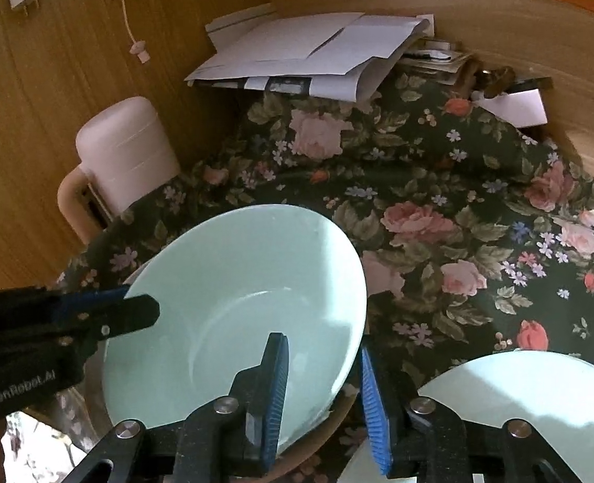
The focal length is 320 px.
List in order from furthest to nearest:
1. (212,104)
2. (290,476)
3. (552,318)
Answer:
(212,104) → (552,318) → (290,476)

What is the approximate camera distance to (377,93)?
0.796ft

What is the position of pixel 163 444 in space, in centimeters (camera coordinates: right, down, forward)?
(-3.4, 4.8, 6.3)

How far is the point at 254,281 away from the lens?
17.0cm

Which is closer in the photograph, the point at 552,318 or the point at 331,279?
the point at 331,279

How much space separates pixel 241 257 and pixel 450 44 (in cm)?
28.4

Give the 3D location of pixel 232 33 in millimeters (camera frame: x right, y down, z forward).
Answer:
(-83, -258, 335)

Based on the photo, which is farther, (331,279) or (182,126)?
(182,126)

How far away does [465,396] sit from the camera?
127 millimetres

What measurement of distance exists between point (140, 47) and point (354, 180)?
262mm

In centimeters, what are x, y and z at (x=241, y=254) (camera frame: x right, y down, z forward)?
(-2.9, 0.7, 17.1)

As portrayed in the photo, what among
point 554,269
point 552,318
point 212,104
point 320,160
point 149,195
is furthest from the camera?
point 212,104

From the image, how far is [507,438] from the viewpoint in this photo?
53 mm

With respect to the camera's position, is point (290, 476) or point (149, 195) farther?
point (149, 195)

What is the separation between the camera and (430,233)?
248 millimetres

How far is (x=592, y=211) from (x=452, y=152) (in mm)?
185

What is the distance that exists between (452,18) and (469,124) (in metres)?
0.15

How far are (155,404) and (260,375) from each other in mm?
92

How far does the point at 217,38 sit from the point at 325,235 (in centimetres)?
32.1

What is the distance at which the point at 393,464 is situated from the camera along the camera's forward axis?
0.183 feet

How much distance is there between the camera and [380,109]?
0.25 meters

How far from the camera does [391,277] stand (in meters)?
0.23

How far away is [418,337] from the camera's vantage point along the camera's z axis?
18.7cm
